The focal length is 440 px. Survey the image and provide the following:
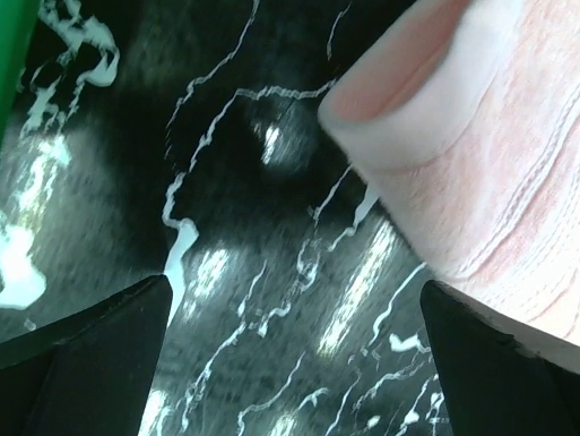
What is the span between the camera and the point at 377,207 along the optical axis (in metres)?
0.168

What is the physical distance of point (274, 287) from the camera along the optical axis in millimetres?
172

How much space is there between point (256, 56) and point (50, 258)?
0.314ft

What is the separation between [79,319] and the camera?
0.103 metres

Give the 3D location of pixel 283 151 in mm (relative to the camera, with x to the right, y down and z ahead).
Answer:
(-2, -23, 152)

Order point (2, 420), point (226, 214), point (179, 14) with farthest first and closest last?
point (226, 214), point (179, 14), point (2, 420)

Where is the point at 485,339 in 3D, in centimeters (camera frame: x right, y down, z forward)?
(4.5, 2.8, 9.9)

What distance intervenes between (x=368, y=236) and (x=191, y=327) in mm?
77

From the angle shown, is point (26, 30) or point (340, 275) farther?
point (340, 275)

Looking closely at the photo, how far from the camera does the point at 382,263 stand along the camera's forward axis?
0.583 feet

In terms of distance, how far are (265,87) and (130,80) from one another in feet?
0.134

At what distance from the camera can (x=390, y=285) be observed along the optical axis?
0.600 feet

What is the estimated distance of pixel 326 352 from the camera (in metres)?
0.189

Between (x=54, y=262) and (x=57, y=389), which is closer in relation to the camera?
(x=57, y=389)

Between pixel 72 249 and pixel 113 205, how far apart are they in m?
0.021

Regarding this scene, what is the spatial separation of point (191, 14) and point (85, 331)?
9.3 centimetres

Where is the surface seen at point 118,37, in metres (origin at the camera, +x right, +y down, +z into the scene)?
(-0.050, -0.052, 0.130)

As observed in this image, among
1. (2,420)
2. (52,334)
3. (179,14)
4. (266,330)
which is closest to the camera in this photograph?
(2,420)

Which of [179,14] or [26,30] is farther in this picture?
[179,14]

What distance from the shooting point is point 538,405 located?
7.7 centimetres

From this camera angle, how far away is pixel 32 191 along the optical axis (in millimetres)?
140

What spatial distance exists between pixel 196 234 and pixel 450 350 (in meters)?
0.092

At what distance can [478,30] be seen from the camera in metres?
0.112
